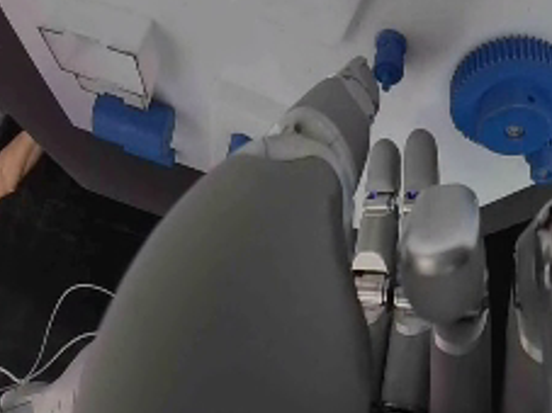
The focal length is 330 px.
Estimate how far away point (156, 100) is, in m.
0.224
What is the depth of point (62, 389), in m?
0.361
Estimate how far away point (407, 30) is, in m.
0.128
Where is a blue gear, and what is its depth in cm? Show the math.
Pixel: (509, 95)
Opposite edges: (496, 152), (530, 38)
Apparent size = √((530 - 496)² + (152 - 38)²) = 119 px
Actual size ≈ 4.7 cm
Depth = focal length · actual size / apparent size = 330 · 4.7 / 119 = 13.0 cm
